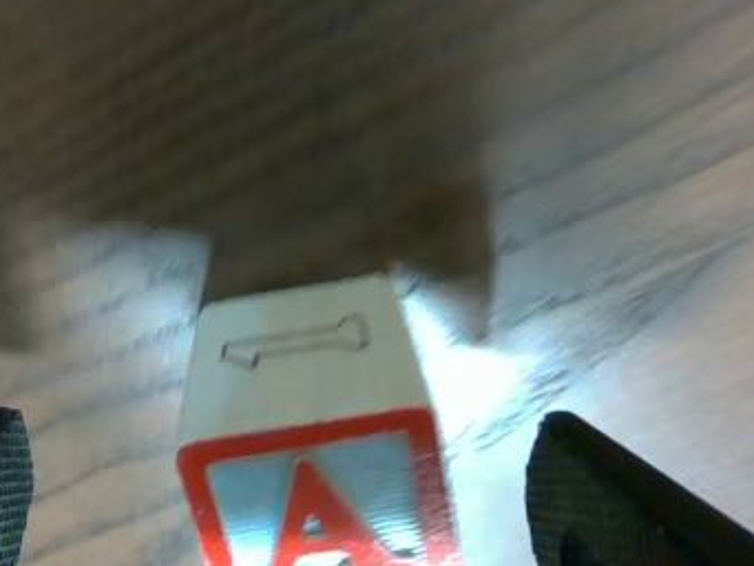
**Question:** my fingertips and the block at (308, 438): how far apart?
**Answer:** 19 millimeters.

